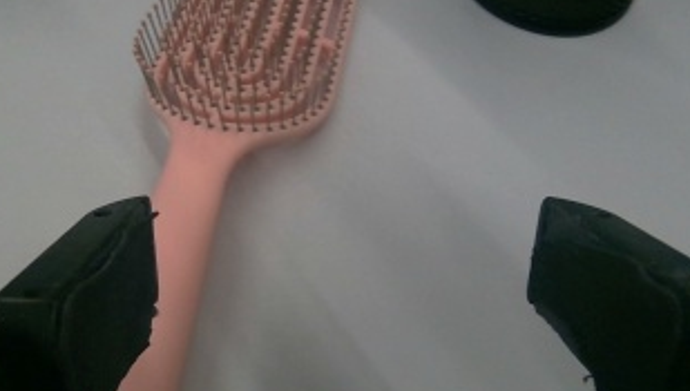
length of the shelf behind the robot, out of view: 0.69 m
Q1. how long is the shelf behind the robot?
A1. it's 0.69 m long

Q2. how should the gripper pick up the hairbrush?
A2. close the jaws across the sides of its smooth handle and keep clear of the bristles.

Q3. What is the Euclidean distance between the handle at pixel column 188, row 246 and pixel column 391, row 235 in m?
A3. about 0.069 meters

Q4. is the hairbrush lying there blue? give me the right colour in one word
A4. pink

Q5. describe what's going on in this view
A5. a pink hairbrush lies bristles up on a plain, pale surface, with its handle pointing toward the bottom of the view. two dark gripper jaws are open at the lower left and right, and the left one overlaps part of the handle. part of a dark, rounded object shows at the top right.

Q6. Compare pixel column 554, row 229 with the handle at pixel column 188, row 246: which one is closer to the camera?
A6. pixel column 554, row 229

